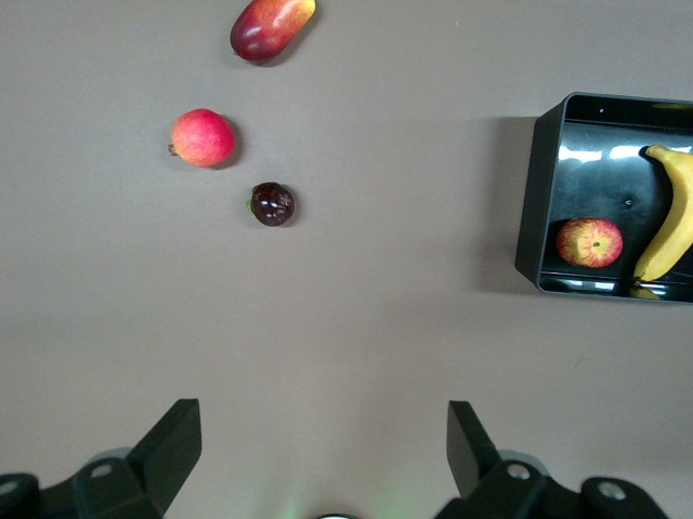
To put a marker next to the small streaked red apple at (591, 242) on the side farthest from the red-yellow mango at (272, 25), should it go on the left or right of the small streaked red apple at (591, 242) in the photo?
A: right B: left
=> A
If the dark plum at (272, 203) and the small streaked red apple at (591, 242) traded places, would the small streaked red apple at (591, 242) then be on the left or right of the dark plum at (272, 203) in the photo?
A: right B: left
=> B
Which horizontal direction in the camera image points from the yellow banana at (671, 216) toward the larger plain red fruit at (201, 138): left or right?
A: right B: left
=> B
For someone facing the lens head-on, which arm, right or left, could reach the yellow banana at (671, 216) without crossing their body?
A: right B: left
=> B
